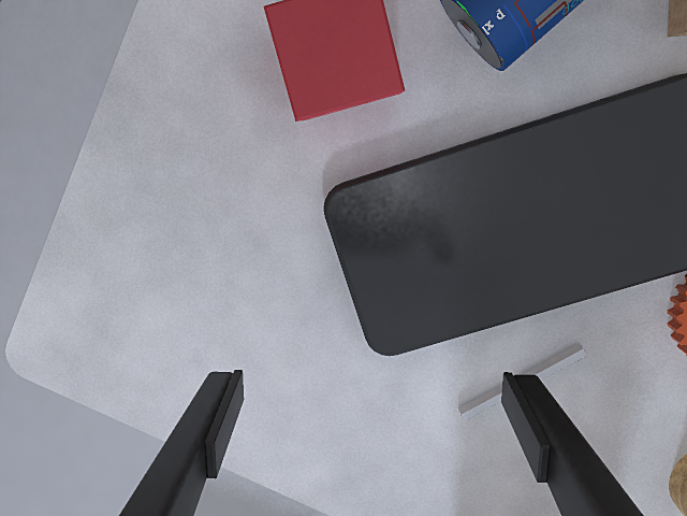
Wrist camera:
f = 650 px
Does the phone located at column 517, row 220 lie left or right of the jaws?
right
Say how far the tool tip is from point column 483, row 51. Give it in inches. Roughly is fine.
approx. 5 in
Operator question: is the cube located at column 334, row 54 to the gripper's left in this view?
yes
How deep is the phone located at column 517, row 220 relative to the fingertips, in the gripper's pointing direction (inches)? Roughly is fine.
approx. 3 in
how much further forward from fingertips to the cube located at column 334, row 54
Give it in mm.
approx. 56 mm
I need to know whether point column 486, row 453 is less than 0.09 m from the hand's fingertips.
no
